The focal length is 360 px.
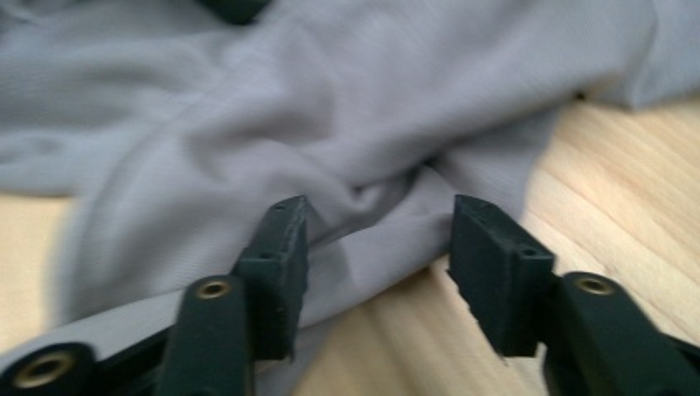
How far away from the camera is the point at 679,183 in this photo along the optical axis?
0.141 meters

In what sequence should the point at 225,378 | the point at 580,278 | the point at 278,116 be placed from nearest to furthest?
the point at 225,378 < the point at 580,278 < the point at 278,116

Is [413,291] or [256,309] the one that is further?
[413,291]

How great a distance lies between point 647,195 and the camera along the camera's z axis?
0.140 metres

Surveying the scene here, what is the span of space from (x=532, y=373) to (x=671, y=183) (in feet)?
0.342

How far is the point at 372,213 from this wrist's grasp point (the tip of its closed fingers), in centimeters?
2.0

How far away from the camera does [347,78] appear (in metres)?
0.154

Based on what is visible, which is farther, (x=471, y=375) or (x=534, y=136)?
(x=534, y=136)

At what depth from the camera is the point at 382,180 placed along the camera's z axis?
0.452 feet

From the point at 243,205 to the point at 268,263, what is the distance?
2.30 inches

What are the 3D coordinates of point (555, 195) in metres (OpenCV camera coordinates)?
(0.076, -0.001, 0.133)

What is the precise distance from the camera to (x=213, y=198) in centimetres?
11.9

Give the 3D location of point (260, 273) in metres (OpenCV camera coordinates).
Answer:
(-0.017, 0.015, 0.070)

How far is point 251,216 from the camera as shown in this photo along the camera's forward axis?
0.124m

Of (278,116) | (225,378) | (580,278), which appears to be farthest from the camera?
(278,116)

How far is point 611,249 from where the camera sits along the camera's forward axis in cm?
13.3

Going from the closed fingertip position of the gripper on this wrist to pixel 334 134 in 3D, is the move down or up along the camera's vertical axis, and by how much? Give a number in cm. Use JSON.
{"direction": "up", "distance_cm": 3.3}

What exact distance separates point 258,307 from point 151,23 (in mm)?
166

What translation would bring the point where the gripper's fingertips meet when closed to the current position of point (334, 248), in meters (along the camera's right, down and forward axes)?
(-0.014, 0.010, 0.004)

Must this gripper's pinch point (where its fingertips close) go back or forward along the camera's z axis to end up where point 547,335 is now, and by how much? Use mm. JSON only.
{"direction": "back", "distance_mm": 42}

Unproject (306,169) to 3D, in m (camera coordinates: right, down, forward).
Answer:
(-0.016, -0.010, 0.130)

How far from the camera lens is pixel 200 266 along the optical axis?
4.43 inches

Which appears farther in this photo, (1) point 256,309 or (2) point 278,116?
(2) point 278,116

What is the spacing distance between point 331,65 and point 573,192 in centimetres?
11.1

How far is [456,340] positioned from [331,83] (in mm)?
112

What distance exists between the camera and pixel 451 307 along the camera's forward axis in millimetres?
112

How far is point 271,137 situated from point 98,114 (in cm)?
8.0
